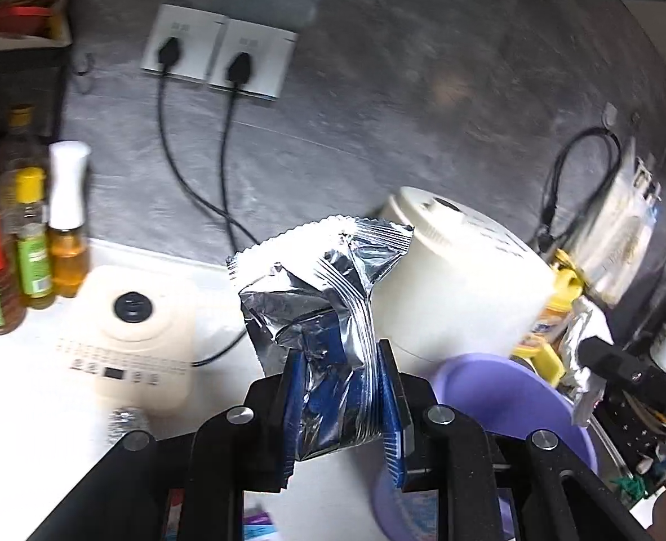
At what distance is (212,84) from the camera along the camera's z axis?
1.155ft

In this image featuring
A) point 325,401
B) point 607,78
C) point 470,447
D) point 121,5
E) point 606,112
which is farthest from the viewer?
point 606,112

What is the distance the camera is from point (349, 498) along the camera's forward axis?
12.25 inches

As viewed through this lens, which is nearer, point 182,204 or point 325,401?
point 325,401

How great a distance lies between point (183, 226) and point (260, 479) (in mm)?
448

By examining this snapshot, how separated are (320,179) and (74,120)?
1.176ft

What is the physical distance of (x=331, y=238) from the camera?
0.364 feet

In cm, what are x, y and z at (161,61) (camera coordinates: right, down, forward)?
(-20.3, -24.5, 31.8)

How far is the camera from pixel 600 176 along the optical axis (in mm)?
529

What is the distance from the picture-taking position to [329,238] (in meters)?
0.111

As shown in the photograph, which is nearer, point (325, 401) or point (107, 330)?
point (325, 401)

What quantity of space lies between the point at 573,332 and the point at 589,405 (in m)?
0.049

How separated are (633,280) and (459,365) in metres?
0.644

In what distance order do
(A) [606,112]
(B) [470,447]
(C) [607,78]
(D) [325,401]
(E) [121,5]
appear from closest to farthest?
1. (B) [470,447]
2. (D) [325,401]
3. (E) [121,5]
4. (C) [607,78]
5. (A) [606,112]

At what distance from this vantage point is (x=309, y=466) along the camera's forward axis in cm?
33.3

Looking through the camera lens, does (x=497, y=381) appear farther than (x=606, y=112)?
No

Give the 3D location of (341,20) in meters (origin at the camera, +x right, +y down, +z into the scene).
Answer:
(0.009, -0.303, 0.341)

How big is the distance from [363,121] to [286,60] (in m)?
0.129

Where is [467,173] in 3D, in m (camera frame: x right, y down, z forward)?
(0.205, -0.149, 0.488)

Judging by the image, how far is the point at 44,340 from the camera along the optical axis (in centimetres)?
31.3

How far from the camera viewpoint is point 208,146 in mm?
401

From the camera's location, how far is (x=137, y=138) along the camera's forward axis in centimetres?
37.3

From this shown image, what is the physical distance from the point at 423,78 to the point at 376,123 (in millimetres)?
91
